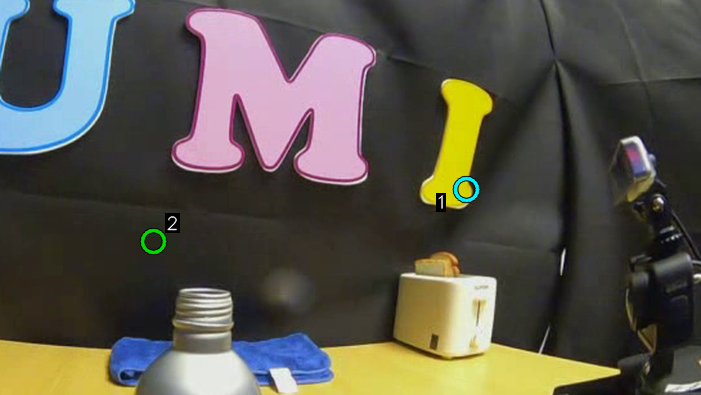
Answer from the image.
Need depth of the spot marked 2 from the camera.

I'd say 56.9 cm.

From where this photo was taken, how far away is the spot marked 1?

Around 93.7 cm.

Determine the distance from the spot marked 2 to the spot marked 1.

Somewhere around 67.9 cm.

